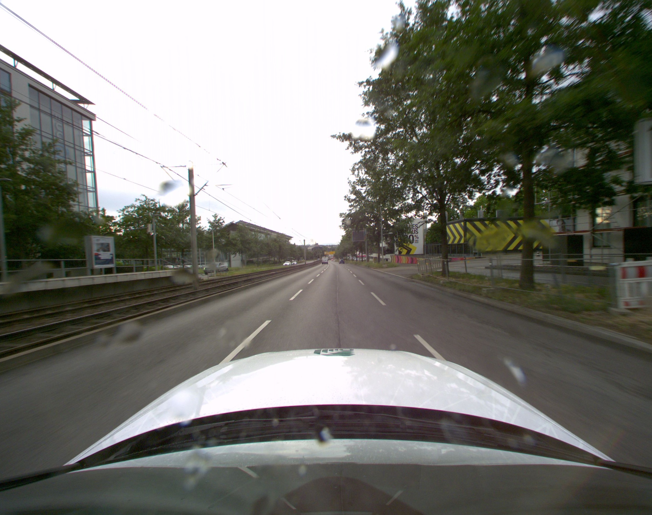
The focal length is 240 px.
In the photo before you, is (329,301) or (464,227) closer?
(329,301)

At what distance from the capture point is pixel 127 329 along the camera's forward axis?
543 centimetres

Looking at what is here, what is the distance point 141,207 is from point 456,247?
44.7 metres

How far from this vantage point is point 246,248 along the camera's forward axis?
63225 mm

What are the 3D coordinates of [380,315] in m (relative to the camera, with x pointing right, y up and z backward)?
(1.30, -1.55, -6.39)

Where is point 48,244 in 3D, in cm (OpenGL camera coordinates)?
(-2471, 99, -2135)

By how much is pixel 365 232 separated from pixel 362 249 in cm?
922

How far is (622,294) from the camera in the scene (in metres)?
6.31

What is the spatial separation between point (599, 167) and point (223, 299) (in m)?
11.6

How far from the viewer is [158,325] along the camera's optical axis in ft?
18.9

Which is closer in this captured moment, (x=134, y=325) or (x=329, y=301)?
(x=134, y=325)

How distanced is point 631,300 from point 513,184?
6104 mm

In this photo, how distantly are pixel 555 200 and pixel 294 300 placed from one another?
38.7ft

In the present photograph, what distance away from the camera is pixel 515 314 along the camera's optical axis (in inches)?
248

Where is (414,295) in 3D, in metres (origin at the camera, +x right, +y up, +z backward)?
(3.37, -1.55, -9.83)

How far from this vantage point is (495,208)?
11.5m

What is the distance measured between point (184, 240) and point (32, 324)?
30.3m

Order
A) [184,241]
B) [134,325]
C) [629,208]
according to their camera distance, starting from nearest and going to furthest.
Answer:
[134,325]
[629,208]
[184,241]

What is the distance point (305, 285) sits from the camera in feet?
45.6

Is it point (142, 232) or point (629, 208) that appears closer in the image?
point (629, 208)

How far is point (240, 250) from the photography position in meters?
60.6

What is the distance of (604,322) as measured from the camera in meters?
4.78

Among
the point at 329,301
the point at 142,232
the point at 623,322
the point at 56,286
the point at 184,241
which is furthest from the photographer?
the point at 184,241
